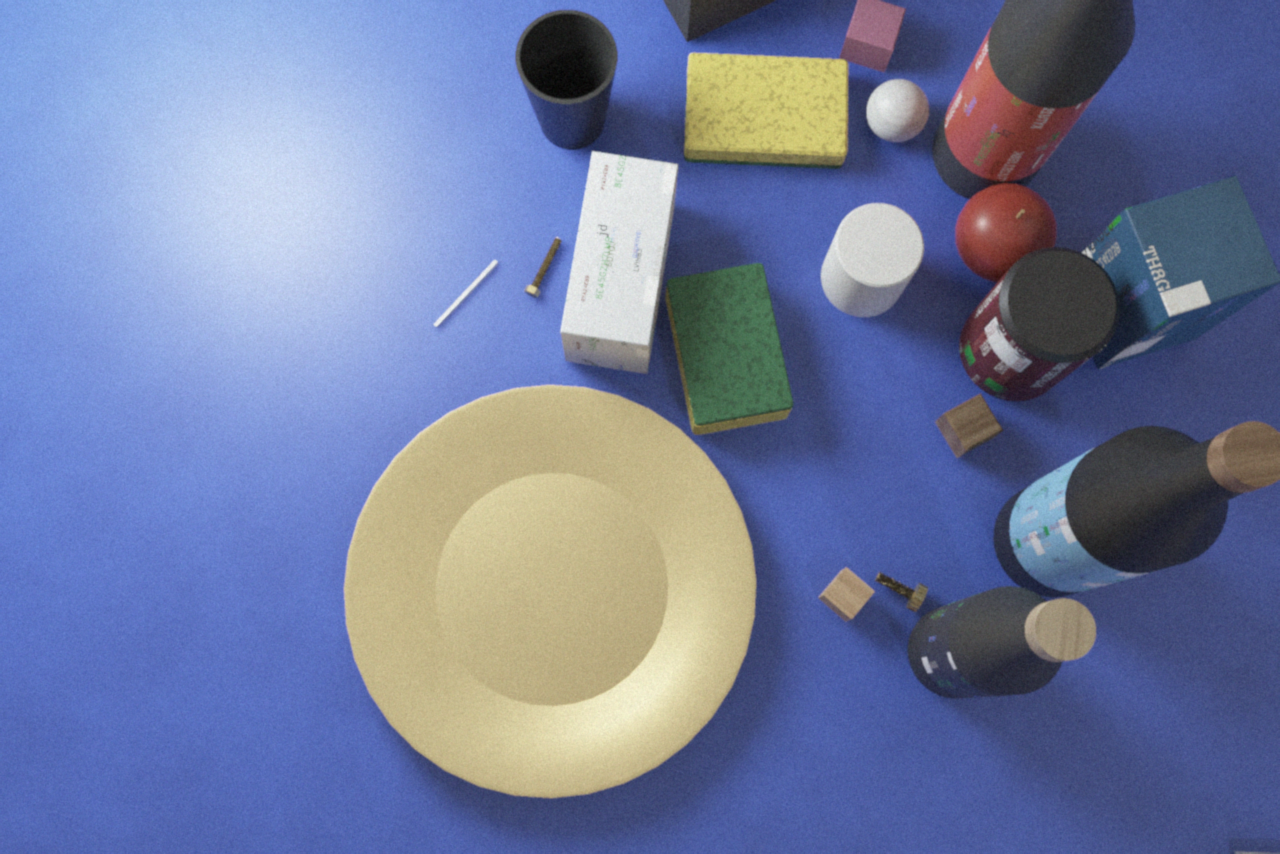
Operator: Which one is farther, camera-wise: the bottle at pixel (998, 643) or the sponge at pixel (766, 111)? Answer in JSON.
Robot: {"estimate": "sponge"}
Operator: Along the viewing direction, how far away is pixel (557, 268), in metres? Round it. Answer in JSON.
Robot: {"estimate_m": 0.94}
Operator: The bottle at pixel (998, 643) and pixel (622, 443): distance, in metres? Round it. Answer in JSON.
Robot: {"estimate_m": 0.29}
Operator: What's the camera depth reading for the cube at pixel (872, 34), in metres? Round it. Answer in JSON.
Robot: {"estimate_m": 0.94}
